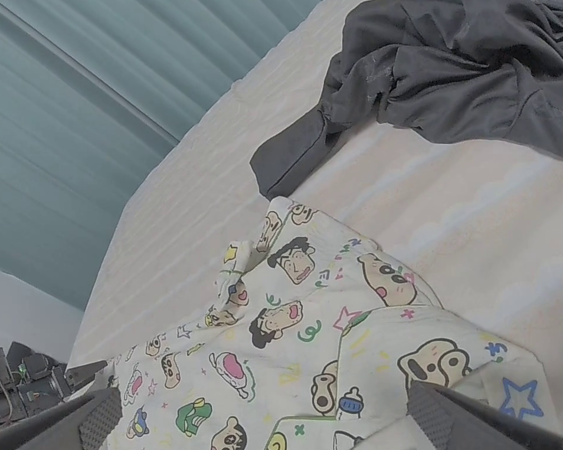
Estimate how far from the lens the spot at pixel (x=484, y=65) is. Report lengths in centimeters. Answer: 21.3 cm
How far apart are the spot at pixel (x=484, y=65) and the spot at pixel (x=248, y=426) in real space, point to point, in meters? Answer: 0.358 m
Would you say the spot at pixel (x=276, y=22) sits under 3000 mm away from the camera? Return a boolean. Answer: true
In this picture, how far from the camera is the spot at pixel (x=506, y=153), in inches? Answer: 8.0 in
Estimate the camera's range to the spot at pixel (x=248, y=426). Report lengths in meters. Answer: 0.221 m
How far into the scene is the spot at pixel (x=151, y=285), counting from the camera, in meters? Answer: 0.555 m
